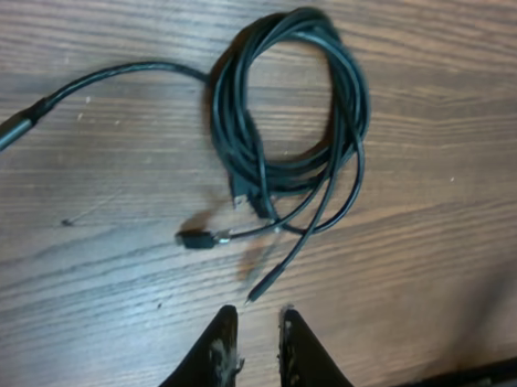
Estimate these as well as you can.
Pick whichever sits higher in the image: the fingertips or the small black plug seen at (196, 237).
The small black plug seen at (196, 237).

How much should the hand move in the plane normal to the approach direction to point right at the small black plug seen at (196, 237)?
Left: 4.5 cm and down: 5.6 cm.

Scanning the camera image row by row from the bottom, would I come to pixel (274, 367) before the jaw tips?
Yes.

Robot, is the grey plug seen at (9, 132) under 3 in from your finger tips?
No.

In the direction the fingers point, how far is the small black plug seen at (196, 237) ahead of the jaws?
About 13.3 cm.

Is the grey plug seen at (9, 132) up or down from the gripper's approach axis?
Up.

